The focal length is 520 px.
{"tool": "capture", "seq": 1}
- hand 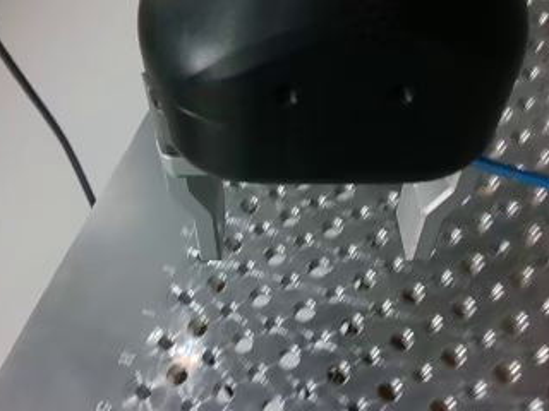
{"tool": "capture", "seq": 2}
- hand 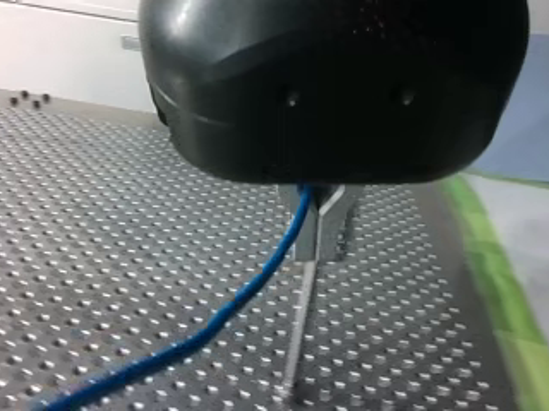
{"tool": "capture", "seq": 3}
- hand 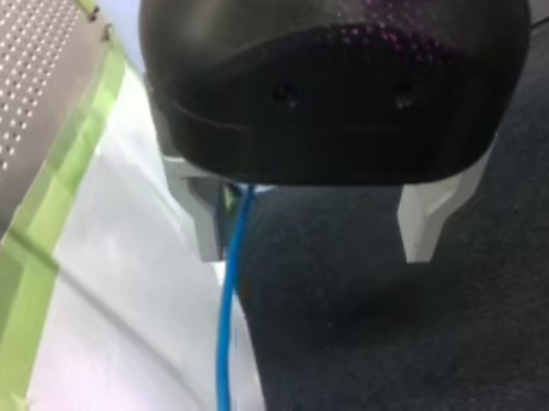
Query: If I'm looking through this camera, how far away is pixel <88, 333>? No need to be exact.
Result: I'd estimate 40 cm.
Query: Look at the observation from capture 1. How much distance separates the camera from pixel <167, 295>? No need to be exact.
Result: 23 cm or so.
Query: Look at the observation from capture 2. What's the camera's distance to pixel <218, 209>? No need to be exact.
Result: Around 52 cm.
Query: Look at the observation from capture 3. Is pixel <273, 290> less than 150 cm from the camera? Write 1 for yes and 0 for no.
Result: 1
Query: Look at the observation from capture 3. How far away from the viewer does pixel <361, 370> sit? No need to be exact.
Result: About 66 cm from the camera.
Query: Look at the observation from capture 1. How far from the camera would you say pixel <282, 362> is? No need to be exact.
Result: It's roughly 21 cm from the lens.
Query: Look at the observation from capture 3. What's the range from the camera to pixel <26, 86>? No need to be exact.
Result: I'd estimate 48 cm.
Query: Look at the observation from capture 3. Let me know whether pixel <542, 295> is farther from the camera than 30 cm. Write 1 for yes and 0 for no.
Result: 1
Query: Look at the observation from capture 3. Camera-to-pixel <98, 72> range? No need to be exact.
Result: Somewhere near 64 cm.
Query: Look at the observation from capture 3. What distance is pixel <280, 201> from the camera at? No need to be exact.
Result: About 85 cm from the camera.
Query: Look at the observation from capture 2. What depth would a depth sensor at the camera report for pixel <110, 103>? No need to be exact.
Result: Its depth is about 122 cm.
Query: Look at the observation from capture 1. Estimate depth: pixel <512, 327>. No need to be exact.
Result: Somewhere near 21 cm.
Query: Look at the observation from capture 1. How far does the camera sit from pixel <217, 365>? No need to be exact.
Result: About 21 cm.
